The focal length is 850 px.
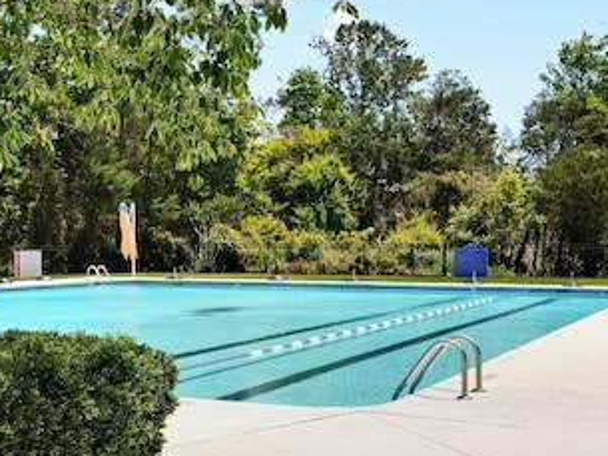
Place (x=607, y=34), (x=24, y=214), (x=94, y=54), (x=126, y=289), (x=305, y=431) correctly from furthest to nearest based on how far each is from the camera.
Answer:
(x=607, y=34) → (x=24, y=214) → (x=126, y=289) → (x=305, y=431) → (x=94, y=54)

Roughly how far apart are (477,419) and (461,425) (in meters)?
0.29

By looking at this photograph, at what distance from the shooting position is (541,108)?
44400 millimetres

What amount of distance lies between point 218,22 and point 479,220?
85.2 feet

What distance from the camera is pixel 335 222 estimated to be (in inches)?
1344

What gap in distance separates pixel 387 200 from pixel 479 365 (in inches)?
1219

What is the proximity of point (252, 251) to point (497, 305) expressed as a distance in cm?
1108

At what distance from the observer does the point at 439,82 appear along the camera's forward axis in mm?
43080

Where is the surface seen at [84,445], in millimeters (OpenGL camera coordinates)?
(-983, -974, -3761)

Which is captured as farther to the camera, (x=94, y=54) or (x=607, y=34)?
(x=607, y=34)

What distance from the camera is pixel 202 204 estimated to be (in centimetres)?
3158

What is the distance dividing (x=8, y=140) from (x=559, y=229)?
77.1 ft

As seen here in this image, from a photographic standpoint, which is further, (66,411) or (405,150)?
(405,150)

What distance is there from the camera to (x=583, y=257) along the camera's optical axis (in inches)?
1074

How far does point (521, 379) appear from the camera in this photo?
9252 millimetres

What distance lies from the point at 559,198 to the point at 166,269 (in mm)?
13553

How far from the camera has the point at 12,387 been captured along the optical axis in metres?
3.36

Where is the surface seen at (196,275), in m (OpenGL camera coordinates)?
(-3.65, -1.61, -28.57)

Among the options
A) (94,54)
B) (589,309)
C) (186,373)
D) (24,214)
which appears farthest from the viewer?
(24,214)

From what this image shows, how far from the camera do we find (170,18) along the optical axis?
14.4 feet

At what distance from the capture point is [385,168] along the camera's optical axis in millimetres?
39555

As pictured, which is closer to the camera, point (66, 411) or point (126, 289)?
point (66, 411)

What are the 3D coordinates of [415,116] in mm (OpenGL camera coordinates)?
(5362, 5479, -42334)
